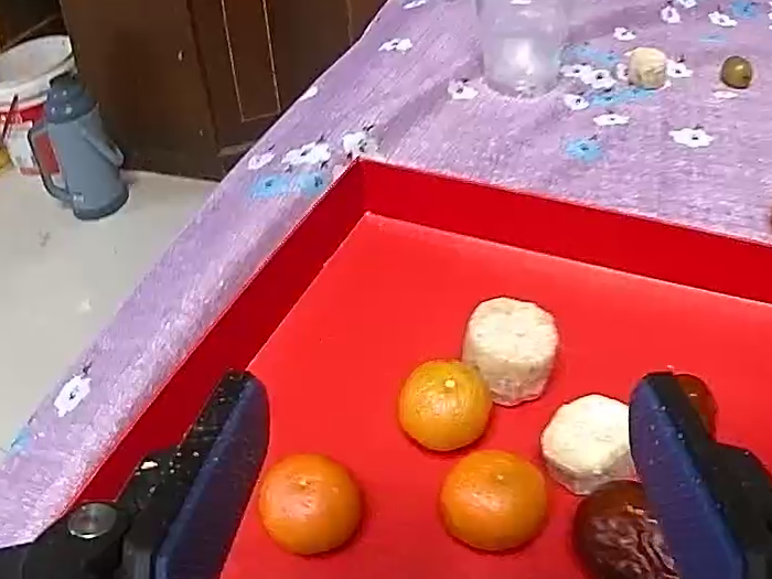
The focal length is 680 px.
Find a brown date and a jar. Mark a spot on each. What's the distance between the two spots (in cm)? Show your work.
Brown date: at (624, 548), depth ≈ 17.8 cm
Jar: at (522, 24), depth ≈ 42.4 cm
Offset in the image plane ≈ 21.7 cm
Depth offset = 42.4 - 17.8 = 24.6 cm
Distance = √(offset in the image plane² + depth offset²) = √(21.7² + 24.6²) = 32.8 cm
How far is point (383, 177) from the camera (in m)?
0.332
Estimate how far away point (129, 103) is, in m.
1.577
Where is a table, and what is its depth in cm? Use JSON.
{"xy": [729, 146], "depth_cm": 40.5}
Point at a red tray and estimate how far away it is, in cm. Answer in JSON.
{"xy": [277, 300], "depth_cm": 28.1}
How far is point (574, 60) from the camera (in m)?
0.501
